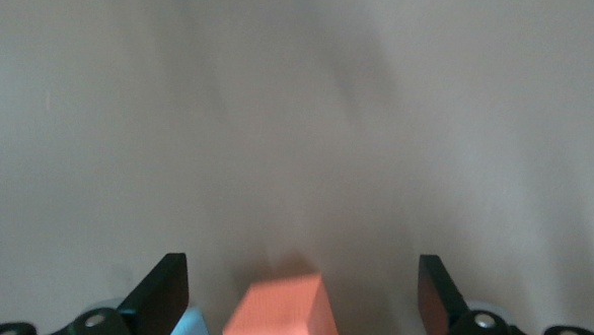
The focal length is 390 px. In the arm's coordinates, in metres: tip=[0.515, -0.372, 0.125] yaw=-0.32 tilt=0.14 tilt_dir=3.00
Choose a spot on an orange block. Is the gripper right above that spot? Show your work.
Orange block: pixel (282, 324)
Where the gripper would land: (338, 191)
Offset right in the image: about -0.032 m
Offset up in the image: about -0.074 m
Image right, in the arm's axes = (cos(yaw), sin(yaw)) = (cos(-0.32), sin(-0.32)) = (0.949, -0.315)
Image up, in the arm's axes = (-sin(yaw), cos(yaw)) = (0.315, 0.949)
Move = offset right * image right + offset up * image up = -0.032 * (0.949, -0.315) + (-0.074) * (0.315, 0.949) = (-0.054, -0.060) m
Goal = tip + move = (0.515, -0.372) + (-0.054, -0.060) = (0.461, -0.432) m
Distance to move = sqrt((-0.054)^2 + (-0.060)^2) = 0.081 m
Lined up (within 0.02 m)? 0.081 >= 0.02, so no
